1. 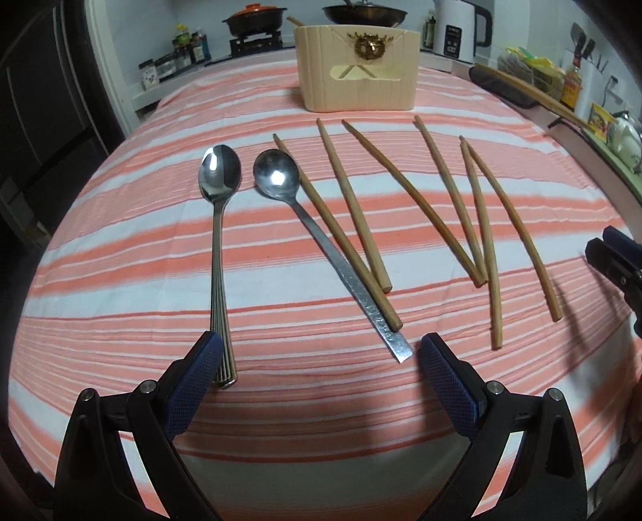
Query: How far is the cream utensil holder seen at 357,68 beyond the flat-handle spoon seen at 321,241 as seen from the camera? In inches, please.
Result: approximately 3.2 inches
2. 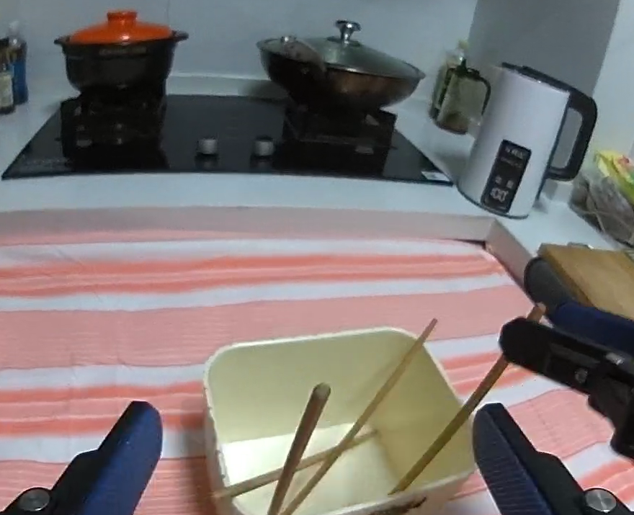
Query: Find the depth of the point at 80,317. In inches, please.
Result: approximately 17.2 inches
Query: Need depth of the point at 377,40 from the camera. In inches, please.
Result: approximately 41.7 inches
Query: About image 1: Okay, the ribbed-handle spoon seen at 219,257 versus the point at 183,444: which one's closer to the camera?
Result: the point at 183,444
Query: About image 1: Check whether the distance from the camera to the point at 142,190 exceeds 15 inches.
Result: nope
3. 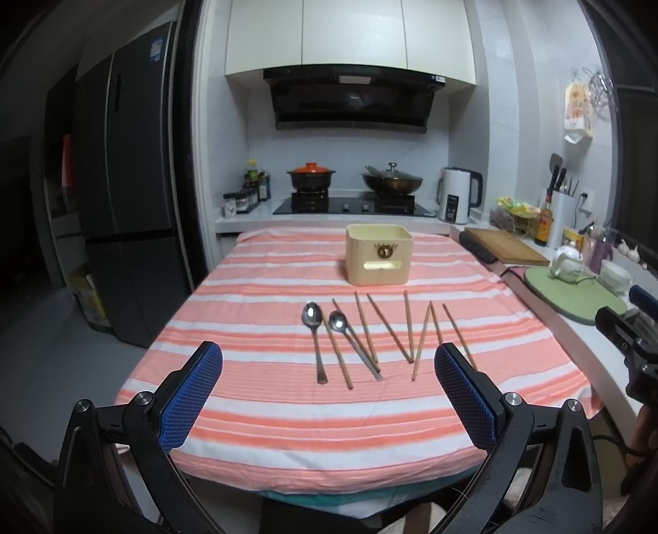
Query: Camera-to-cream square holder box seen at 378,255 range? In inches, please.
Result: approximately 23.9 inches
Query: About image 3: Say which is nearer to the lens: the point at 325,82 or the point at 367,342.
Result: the point at 367,342
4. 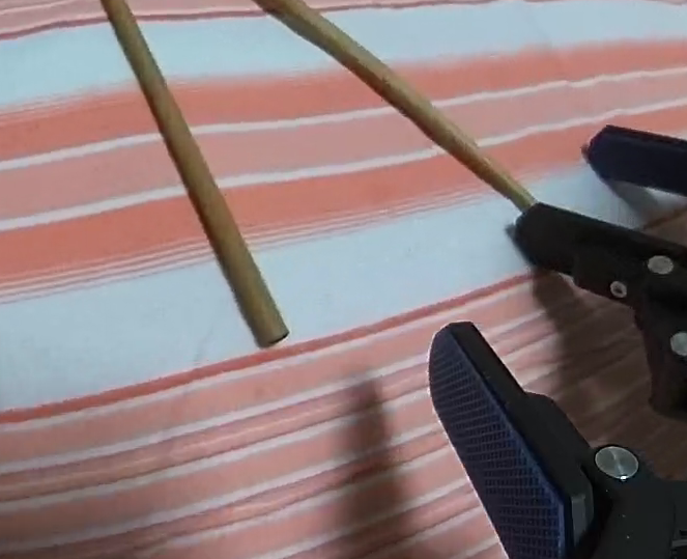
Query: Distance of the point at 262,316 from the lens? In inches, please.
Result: approximately 5.8 inches
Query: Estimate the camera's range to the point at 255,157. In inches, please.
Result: approximately 6.6 inches
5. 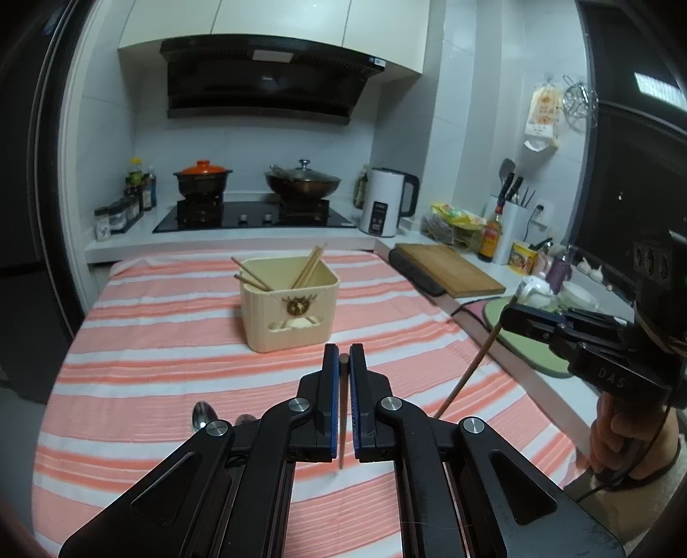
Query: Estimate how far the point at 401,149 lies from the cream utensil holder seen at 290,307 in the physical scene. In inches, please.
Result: approximately 40.4 inches
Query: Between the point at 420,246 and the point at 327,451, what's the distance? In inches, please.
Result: approximately 33.3 inches
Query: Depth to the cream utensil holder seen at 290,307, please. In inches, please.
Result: approximately 16.6 inches
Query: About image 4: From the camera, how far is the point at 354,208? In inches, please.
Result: approximately 6.8 inches
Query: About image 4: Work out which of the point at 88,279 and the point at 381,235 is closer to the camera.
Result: the point at 88,279
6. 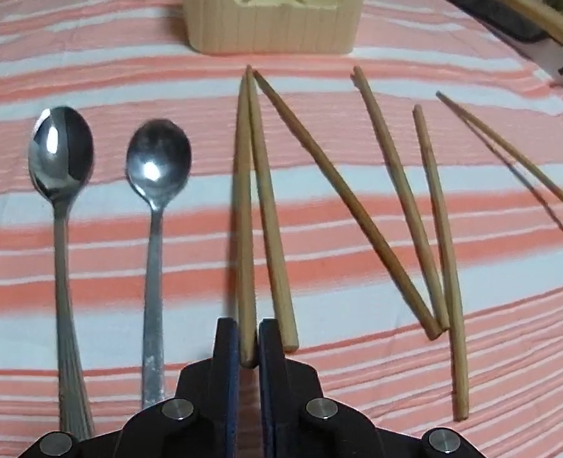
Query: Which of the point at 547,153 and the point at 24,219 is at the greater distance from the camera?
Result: the point at 547,153
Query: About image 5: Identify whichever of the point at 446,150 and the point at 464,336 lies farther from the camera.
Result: the point at 446,150
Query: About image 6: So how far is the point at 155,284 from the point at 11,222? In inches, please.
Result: approximately 3.6 inches
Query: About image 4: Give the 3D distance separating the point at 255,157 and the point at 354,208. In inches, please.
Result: approximately 1.2 inches
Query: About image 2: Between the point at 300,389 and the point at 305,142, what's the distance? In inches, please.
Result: approximately 22.4 inches
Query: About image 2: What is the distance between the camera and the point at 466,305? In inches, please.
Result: approximately 22.6 inches
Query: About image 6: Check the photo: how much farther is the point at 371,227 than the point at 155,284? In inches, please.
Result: approximately 1.4 inches
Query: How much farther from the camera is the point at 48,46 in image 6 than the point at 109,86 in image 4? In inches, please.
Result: 6.1 inches
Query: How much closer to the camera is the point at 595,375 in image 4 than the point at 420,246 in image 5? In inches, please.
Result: 26.5 inches
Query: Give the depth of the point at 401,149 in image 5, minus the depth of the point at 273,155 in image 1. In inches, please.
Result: 36.7 inches
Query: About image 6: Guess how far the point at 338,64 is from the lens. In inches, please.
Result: approximately 13.1 inches
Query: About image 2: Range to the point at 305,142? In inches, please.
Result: approximately 31.6 inches
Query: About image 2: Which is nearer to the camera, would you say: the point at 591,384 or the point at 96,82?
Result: the point at 591,384
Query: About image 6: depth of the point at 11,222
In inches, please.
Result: approximately 6.8 inches
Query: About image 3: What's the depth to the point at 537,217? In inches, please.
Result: approximately 31.2 inches
